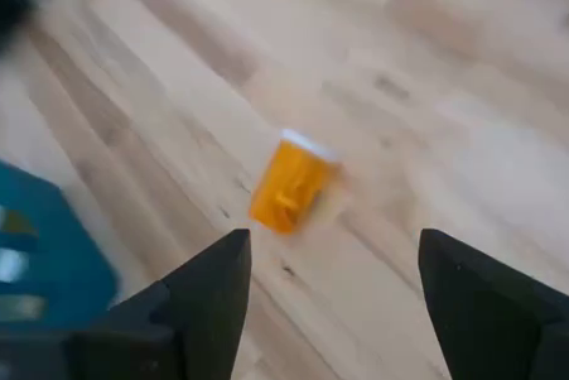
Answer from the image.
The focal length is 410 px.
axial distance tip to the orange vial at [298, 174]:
193 millimetres.
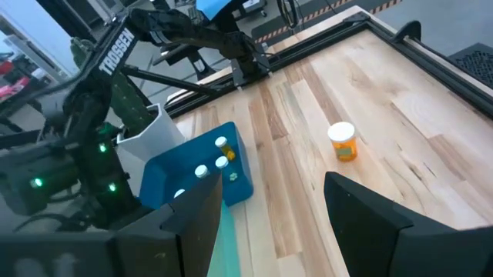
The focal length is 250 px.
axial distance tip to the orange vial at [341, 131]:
317 millimetres.
